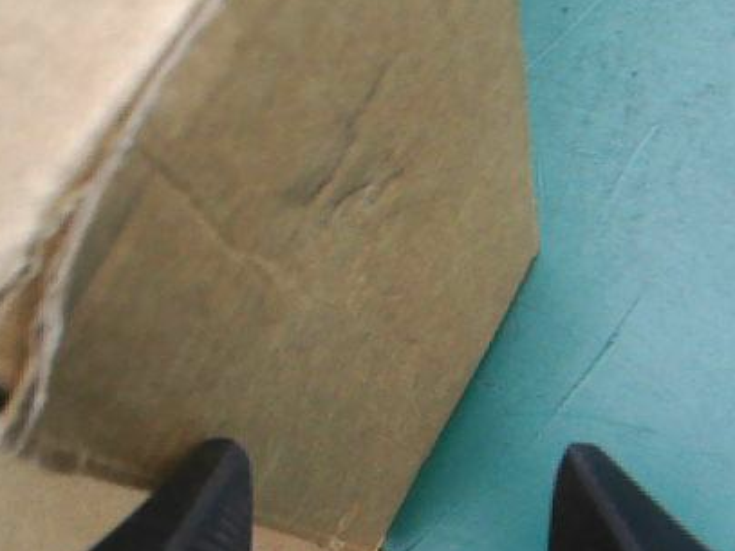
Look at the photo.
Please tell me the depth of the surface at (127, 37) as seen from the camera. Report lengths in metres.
The depth is 0.081 metres.
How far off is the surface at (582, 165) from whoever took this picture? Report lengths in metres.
Its depth is about 0.278 metres.
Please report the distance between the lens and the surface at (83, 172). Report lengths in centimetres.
The surface at (83, 172) sits about 8.0 centimetres away.
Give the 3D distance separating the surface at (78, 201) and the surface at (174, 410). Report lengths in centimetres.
Roughly 3.8 centimetres.
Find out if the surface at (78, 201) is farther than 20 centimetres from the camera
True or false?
false
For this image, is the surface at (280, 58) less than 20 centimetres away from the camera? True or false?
true
